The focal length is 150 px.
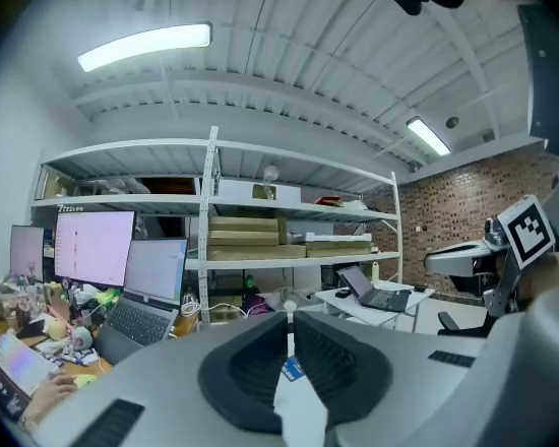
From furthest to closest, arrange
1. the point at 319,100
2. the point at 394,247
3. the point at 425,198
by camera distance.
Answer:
the point at 394,247 → the point at 425,198 → the point at 319,100

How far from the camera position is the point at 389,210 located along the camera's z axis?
153.12 inches

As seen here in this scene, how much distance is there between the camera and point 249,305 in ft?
3.95

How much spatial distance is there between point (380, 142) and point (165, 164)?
3820 mm

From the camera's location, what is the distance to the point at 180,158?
4.449 feet

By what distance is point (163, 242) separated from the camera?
1.932 feet

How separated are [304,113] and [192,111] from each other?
1.77 m

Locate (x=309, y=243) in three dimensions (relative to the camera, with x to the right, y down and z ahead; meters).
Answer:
(0.269, 0.178, 1.350)

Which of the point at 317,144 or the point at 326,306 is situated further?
the point at 317,144

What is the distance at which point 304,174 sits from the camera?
179.1 cm

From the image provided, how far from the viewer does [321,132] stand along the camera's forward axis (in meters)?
2.50

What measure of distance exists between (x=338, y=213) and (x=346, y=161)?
180.7 centimetres

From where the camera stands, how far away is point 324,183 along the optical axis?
6.705ft

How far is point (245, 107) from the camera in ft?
6.95

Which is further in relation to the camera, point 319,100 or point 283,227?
point 319,100

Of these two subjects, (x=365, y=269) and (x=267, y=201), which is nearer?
(x=267, y=201)

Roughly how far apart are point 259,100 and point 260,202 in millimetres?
1879

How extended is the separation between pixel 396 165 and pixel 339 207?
3.13 m

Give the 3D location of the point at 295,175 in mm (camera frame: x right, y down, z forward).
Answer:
(189, -595, 1833)

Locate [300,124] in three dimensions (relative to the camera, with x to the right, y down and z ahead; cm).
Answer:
(33.7, -172.1, 239.1)

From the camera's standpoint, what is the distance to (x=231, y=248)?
1130 millimetres

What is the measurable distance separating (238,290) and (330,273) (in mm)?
1161

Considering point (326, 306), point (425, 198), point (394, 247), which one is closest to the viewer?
point (326, 306)
